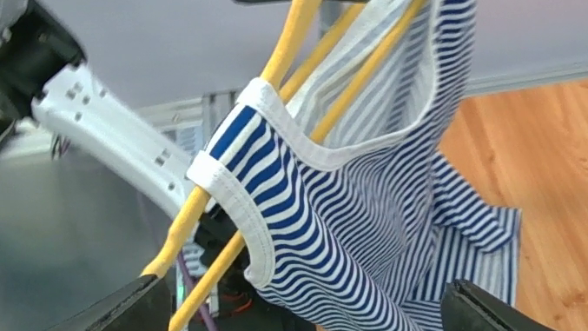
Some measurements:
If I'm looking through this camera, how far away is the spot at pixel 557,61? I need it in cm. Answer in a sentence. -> The estimated depth of the spot at pixel 557,61 from the camera is 87.7 centimeters.
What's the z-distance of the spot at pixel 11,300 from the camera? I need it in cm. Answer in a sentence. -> The spot at pixel 11,300 lies at roughly 67.0 centimeters from the camera.
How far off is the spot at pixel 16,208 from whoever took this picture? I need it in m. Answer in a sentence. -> The z-distance from the camera to the spot at pixel 16,208 is 0.761 meters.
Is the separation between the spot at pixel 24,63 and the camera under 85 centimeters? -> Yes
